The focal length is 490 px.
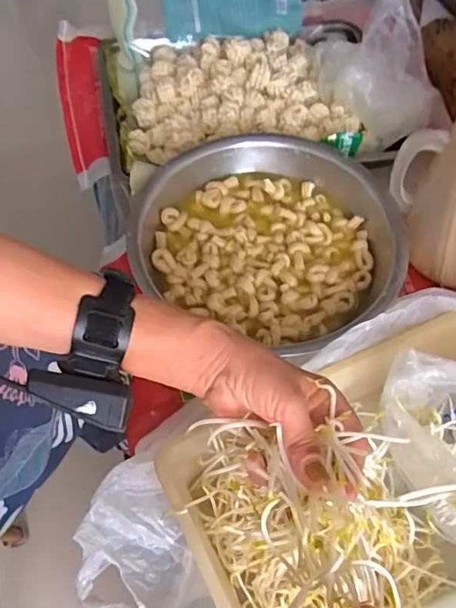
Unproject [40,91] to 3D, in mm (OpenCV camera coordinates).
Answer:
(-628, -685, 1792)

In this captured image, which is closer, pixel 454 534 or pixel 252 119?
pixel 454 534

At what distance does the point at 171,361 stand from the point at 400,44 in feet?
2.033

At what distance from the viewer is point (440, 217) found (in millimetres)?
622

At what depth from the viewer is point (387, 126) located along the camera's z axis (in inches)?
29.72

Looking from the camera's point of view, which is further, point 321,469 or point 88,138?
point 88,138

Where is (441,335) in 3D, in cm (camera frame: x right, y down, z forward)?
(23.1, 3.9, 54.1)

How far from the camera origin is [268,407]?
1.066ft

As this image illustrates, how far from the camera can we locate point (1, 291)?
0.996ft

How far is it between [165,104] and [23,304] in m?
0.584

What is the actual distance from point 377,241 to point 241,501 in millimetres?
382

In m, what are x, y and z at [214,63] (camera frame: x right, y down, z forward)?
(-0.022, -0.362, 0.849)

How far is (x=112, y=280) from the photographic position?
13.23 inches

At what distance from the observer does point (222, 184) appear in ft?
2.249

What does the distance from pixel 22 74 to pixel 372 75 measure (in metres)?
1.407

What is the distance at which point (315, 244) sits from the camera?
64.4cm

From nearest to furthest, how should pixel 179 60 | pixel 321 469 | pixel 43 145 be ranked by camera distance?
pixel 321 469 < pixel 179 60 < pixel 43 145

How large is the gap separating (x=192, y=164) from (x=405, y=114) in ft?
0.996

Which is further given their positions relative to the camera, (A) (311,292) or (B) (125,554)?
(A) (311,292)

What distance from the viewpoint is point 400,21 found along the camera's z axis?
2.491 feet

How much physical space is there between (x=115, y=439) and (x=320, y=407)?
1.272 ft

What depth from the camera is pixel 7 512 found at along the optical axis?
0.485m

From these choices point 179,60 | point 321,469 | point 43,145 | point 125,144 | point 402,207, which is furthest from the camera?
point 43,145
